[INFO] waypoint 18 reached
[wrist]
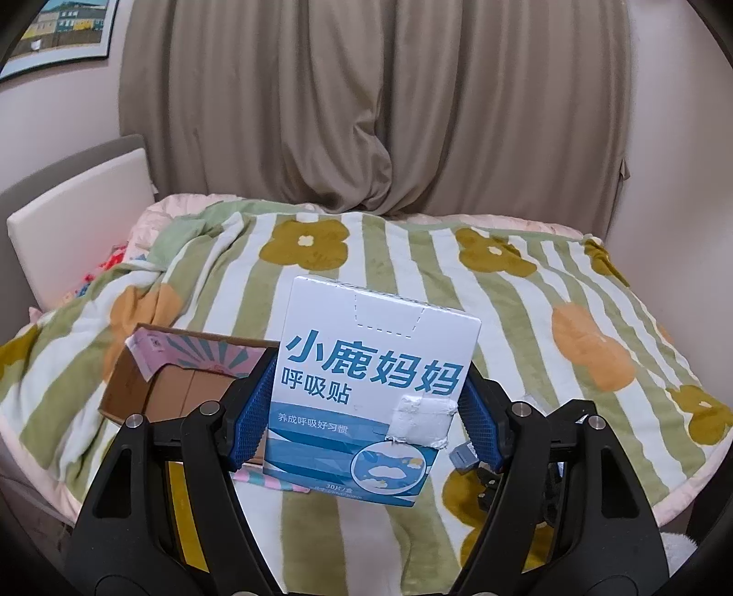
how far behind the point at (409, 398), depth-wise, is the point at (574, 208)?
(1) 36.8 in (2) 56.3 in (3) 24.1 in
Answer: (1)
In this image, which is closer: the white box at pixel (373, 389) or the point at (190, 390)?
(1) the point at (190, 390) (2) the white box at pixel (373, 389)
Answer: (2)
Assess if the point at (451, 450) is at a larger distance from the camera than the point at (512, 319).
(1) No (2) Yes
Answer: (1)
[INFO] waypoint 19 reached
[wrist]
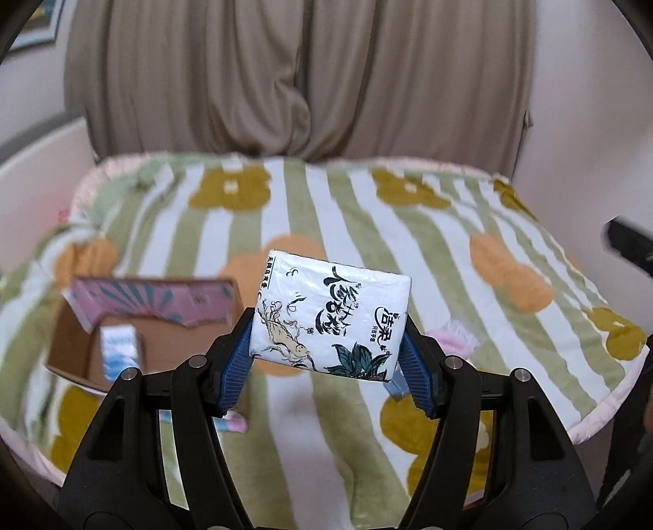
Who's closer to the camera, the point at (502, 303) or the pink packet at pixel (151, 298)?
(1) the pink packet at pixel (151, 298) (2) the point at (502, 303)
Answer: (1)
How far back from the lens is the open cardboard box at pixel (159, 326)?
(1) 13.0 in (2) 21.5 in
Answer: (1)
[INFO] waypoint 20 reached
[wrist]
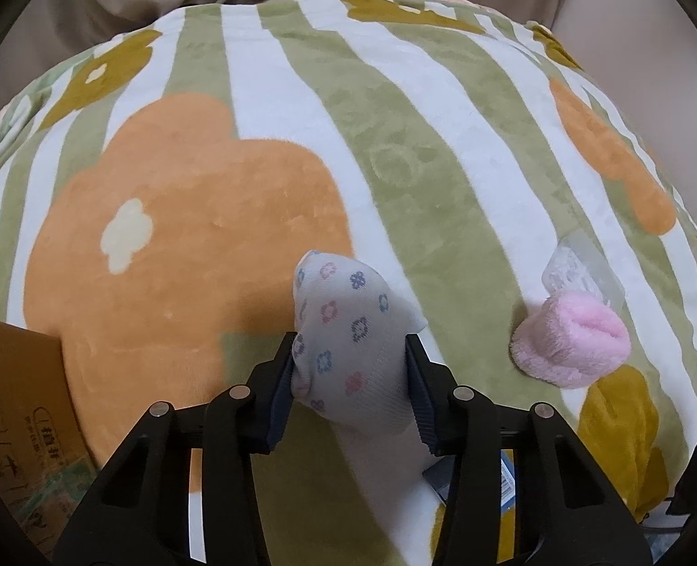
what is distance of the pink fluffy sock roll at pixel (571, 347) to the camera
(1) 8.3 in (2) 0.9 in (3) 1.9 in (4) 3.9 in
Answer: (4)
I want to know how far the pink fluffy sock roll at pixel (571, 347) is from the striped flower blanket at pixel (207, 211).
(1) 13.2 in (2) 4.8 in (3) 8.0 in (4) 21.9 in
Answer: (3)
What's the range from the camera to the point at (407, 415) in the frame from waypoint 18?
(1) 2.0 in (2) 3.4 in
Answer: (2)
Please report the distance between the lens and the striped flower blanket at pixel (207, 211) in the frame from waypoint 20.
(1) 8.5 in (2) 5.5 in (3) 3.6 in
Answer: (2)
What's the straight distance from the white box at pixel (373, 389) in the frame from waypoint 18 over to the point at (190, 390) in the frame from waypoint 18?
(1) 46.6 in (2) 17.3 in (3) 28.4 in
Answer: (2)
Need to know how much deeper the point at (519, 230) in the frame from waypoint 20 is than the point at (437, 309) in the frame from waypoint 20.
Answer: 0.9 in.
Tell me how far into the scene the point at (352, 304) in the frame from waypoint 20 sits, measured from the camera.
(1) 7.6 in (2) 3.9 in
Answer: (2)
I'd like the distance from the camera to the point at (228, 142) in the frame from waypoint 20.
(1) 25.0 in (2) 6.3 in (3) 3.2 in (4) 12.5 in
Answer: (2)
